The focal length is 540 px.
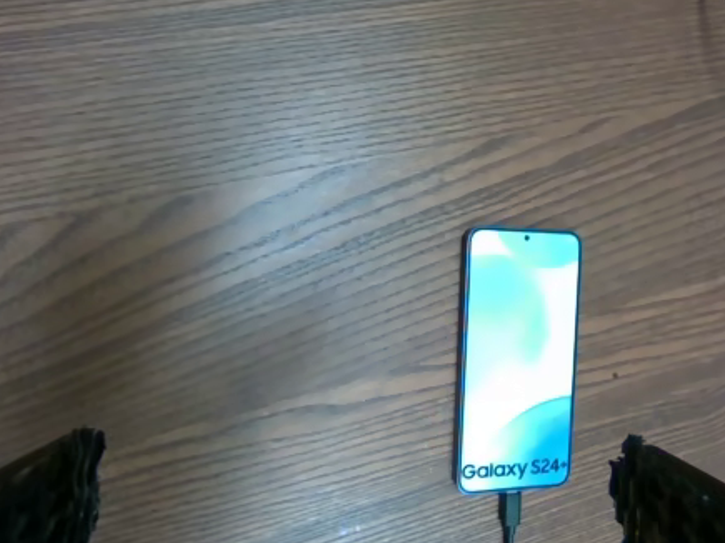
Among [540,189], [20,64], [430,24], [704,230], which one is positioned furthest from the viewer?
[704,230]

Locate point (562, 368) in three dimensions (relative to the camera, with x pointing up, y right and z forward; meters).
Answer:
(-0.060, 0.122, 0.330)

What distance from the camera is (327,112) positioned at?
0.977 feet

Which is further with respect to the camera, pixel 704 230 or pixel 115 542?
pixel 704 230

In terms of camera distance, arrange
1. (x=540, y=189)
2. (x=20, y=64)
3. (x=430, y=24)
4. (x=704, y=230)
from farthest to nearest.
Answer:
(x=704, y=230)
(x=540, y=189)
(x=430, y=24)
(x=20, y=64)

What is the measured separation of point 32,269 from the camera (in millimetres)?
265

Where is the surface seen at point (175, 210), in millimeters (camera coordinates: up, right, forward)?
(31, -96, 280)

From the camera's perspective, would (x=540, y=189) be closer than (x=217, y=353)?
No

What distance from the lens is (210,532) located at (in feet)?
0.95

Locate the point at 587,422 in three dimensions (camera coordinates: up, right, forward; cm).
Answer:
(-9.7, 14.5, 34.6)

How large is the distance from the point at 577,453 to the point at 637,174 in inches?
7.27

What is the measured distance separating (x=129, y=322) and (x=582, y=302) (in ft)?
0.87

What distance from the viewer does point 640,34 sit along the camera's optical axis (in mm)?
345

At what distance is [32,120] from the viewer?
0.862 feet

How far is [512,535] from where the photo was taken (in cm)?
33.1

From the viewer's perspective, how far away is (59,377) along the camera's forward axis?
0.27m

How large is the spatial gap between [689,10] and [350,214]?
267 millimetres

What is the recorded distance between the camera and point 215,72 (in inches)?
11.14

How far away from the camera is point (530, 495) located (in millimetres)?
338

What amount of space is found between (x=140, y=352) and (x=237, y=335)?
0.05m

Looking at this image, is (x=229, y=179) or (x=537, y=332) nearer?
(x=229, y=179)

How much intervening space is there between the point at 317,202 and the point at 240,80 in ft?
0.25

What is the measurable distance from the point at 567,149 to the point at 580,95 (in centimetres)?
3.5
